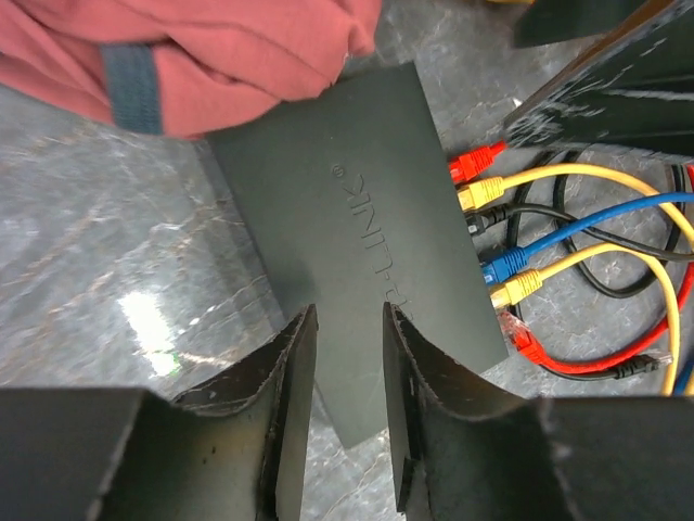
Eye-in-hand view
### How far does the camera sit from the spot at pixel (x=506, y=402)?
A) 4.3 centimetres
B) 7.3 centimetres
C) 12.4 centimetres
B

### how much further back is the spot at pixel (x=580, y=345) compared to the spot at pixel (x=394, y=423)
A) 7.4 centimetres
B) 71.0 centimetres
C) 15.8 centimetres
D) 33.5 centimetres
C

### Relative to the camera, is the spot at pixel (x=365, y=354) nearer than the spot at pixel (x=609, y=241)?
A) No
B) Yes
B

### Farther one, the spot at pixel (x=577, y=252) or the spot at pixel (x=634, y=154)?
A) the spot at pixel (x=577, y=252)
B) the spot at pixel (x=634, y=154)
A

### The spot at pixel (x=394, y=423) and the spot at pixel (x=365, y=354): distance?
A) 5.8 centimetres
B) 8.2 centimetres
B

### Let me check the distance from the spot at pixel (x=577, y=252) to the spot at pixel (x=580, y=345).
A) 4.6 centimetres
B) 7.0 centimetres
B

